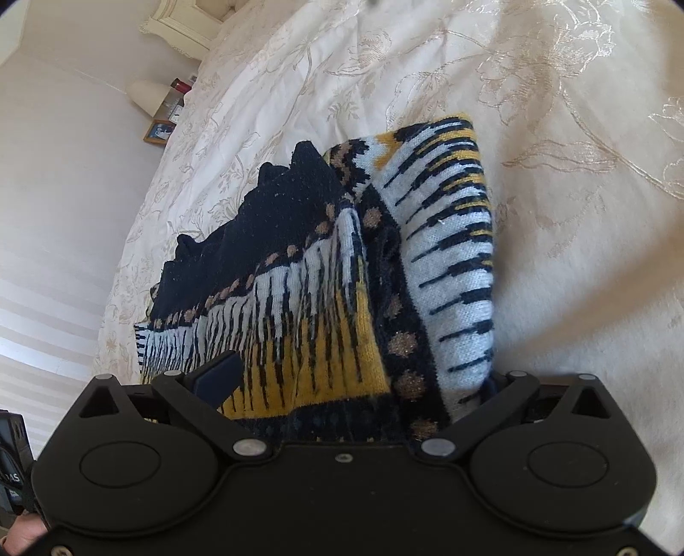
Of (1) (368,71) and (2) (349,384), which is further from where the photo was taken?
(1) (368,71)

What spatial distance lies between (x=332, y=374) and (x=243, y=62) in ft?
2.82

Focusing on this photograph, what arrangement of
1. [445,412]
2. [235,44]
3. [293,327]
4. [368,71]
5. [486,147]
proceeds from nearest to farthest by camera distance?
[445,412]
[486,147]
[293,327]
[368,71]
[235,44]

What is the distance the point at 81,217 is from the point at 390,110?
1724 millimetres

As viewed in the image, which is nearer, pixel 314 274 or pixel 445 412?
pixel 445 412

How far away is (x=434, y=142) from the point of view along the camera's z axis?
129 mm

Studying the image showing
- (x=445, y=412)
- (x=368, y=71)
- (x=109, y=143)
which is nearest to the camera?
(x=445, y=412)

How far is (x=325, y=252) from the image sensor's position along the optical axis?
0.17 m

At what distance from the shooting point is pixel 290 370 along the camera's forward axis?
15.2 cm

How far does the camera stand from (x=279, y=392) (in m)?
0.15

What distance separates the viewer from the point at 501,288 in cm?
11.3

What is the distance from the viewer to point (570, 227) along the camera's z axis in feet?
0.31

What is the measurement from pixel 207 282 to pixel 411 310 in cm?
21.4

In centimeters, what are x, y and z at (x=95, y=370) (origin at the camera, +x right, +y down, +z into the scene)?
(-62.6, 22.7, 58.9)

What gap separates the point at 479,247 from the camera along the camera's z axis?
0.362 feet

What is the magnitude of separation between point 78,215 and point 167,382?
5.741 ft

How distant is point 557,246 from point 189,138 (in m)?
0.86

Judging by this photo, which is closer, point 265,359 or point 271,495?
point 271,495

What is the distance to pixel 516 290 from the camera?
0.11 metres

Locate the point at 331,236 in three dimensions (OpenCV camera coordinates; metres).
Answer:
(-0.008, -0.023, 0.169)

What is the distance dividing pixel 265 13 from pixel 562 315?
111.5 cm

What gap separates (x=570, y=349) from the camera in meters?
0.09

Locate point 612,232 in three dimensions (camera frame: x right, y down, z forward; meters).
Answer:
(0.093, -0.016, 0.082)
